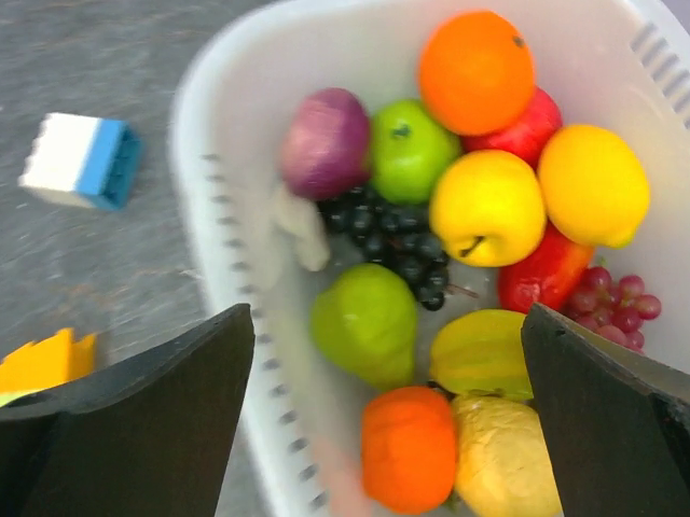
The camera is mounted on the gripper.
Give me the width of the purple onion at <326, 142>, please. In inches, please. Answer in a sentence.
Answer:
The width of the purple onion at <326, 142> is 2.0 in.
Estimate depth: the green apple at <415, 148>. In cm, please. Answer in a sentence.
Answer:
The green apple at <415, 148> has a depth from the camera of 31.8 cm.
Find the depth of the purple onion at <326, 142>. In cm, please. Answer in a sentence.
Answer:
The distance between the lens and the purple onion at <326, 142> is 27.4 cm.
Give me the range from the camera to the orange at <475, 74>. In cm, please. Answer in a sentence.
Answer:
In camera coordinates, the orange at <475, 74> has a depth of 28.3 cm.
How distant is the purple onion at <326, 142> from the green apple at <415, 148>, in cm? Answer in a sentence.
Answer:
The real-world distance between the green apple at <415, 148> and the purple onion at <326, 142> is approximately 7.1 cm.
